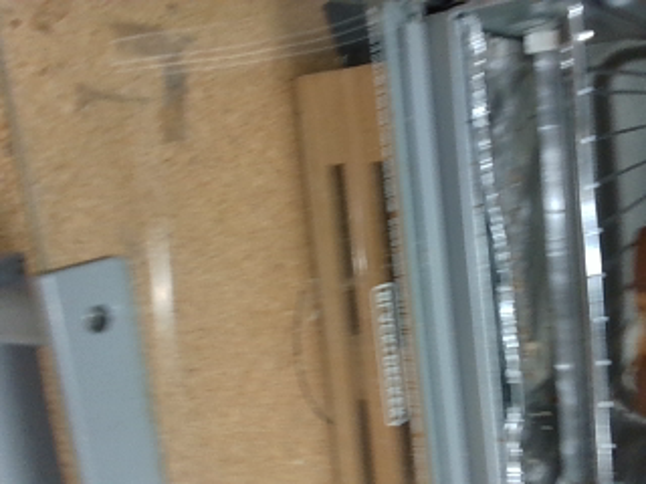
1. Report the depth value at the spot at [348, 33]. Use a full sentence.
The distance from the camera to the spot at [348, 33] comes out to 0.330m.
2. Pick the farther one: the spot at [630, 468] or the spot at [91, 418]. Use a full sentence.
Comparing the spot at [91, 418] and the spot at [630, 468], the more distant object is the spot at [630, 468].
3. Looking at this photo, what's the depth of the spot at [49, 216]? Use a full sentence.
Seen from the camera, the spot at [49, 216] lies at a depth of 0.205m.
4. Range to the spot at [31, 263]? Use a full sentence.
From where the picture was taken, the spot at [31, 263] is about 0.200m away.
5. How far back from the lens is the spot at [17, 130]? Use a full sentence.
Relative to the camera, the spot at [17, 130] sits at a depth of 0.197m.
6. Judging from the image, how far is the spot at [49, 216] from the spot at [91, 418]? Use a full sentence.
As the crow flies, the spot at [49, 216] to the spot at [91, 418] is 0.083m.
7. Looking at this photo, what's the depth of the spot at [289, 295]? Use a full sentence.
The z-distance from the camera to the spot at [289, 295] is 0.300m.
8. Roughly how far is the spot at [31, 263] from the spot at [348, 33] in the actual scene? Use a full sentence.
The distance from the spot at [31, 263] to the spot at [348, 33] is 0.204m.
